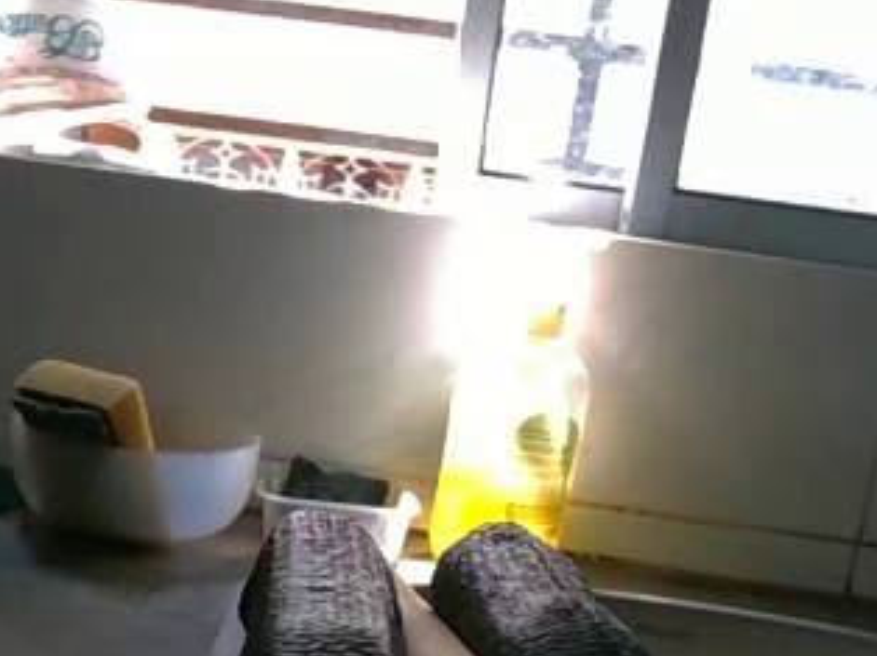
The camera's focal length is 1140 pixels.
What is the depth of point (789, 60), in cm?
71.7
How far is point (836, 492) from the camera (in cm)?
67.8
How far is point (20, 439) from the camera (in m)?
0.599
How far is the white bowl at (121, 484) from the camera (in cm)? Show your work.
Physical span: about 12.4 cm
Edges: (15, 474), (249, 496)
Span in the image = sqrt((249 - 15)^2 + (496 - 474)^2) = 235 px
Distance from the camera = focal length * physical span / span in the image = 1140 * 12.4 / 235 = 60.2 cm
